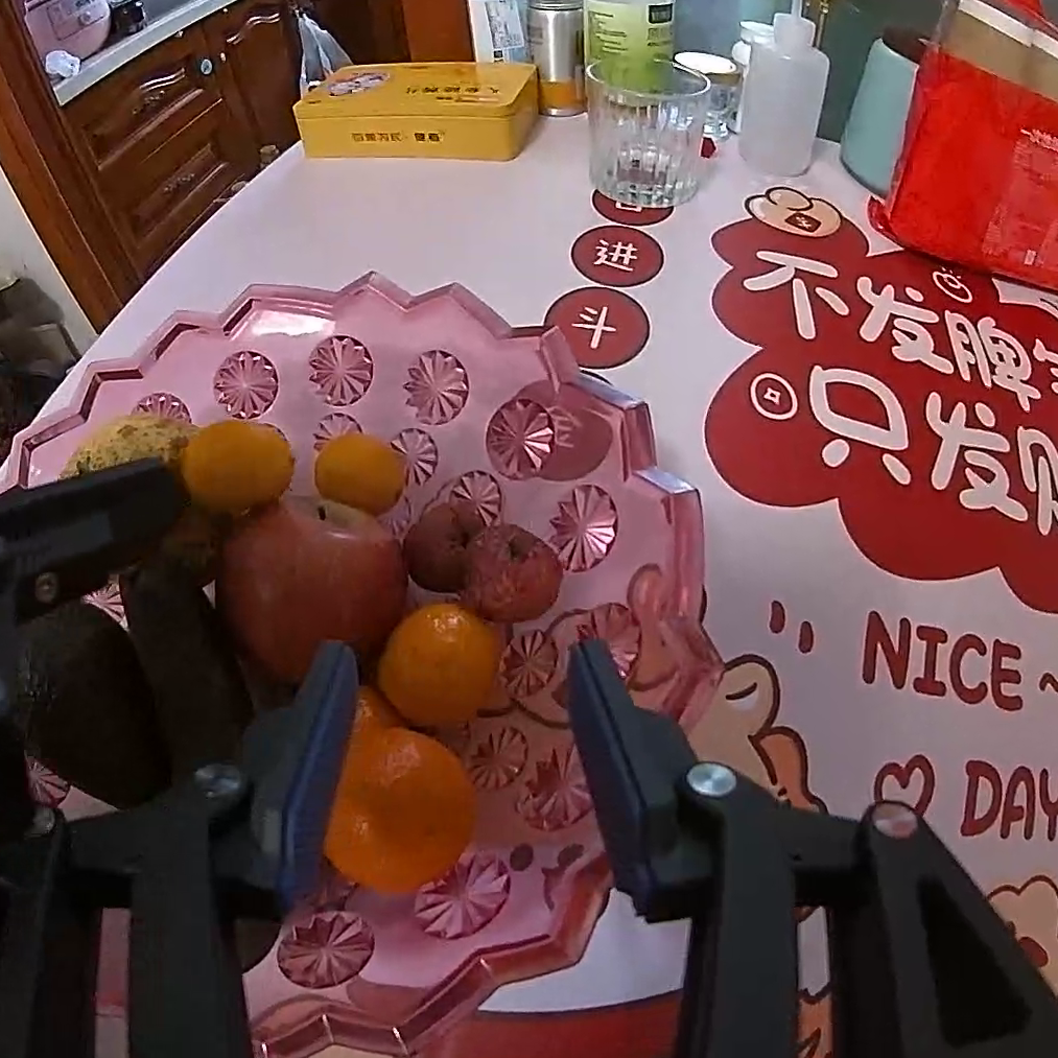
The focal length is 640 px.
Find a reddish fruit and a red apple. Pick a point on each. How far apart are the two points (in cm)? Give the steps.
Reddish fruit: at (438, 543), depth ≈ 21.9 cm
Red apple: at (310, 571), depth ≈ 19.2 cm
Offset in the image plane ≈ 3.9 cm
Depth offset = 21.9 - 19.2 = 2.7 cm
Distance = √(offset in the image plane² + depth offset²) = √(3.9² + 2.7²) = 4.7 cm
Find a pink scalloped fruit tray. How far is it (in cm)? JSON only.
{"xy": [490, 410], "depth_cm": 24.2}
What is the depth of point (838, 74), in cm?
40.7
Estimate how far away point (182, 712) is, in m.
0.177
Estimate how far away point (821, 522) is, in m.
0.250
